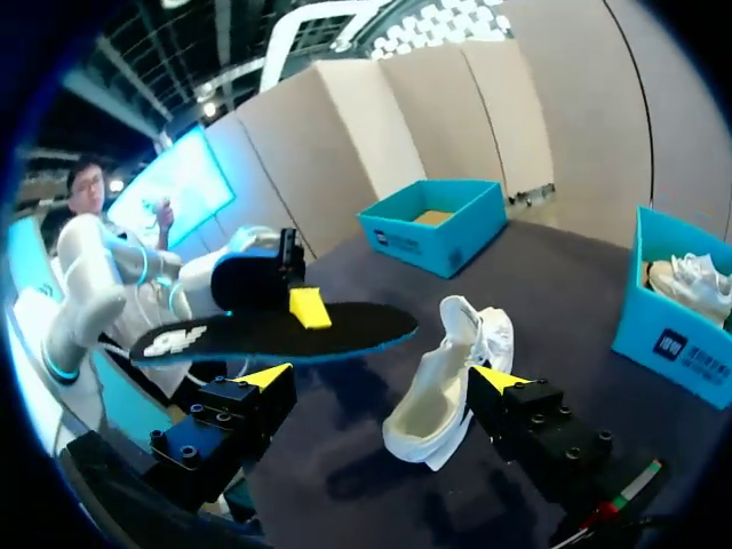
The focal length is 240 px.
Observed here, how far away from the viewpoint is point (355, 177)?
1685 millimetres

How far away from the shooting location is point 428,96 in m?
1.659

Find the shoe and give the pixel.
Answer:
[447, 383]

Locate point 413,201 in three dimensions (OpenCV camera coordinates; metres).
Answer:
(0.120, -0.302, 0.876)

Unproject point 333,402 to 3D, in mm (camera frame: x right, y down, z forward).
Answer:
(-93, 230, 414)

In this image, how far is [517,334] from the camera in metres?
0.379

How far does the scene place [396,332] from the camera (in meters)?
0.188

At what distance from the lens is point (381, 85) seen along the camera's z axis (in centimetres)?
160.1

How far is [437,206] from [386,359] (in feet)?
2.059

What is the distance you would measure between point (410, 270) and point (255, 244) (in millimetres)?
446

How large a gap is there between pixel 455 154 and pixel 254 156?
5.815 ft

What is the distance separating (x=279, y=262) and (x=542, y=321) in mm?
439

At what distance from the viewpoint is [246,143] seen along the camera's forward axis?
1.444 metres

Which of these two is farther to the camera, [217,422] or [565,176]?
[565,176]

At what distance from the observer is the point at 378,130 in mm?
1660

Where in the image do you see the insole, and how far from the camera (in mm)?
(275,333), 158 mm

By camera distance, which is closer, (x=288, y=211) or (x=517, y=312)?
(x=517, y=312)

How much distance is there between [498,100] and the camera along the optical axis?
155.1 cm

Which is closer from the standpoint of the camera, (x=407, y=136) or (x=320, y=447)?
(x=320, y=447)
